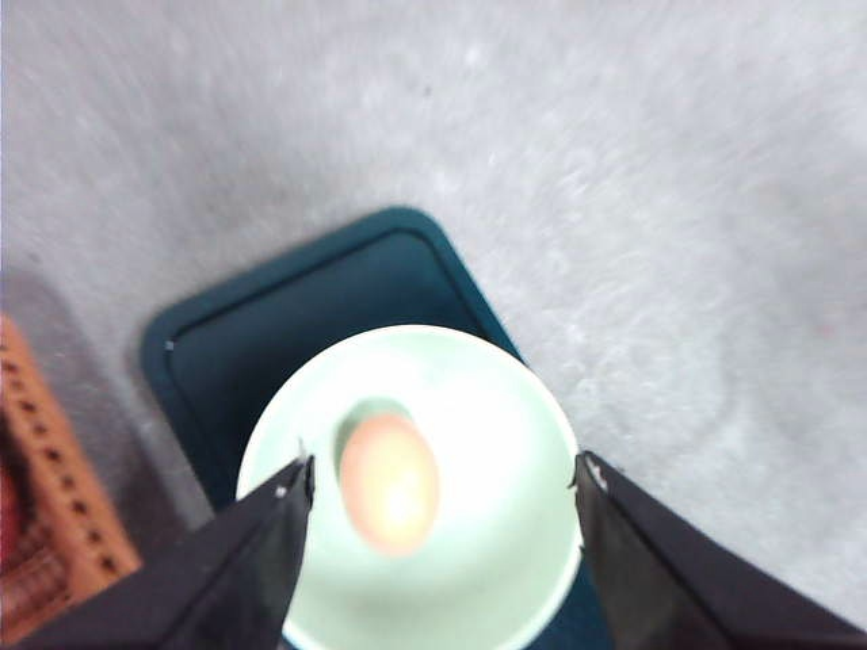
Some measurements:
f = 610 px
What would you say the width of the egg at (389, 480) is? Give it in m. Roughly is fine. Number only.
0.04
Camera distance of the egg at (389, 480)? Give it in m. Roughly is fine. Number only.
0.27
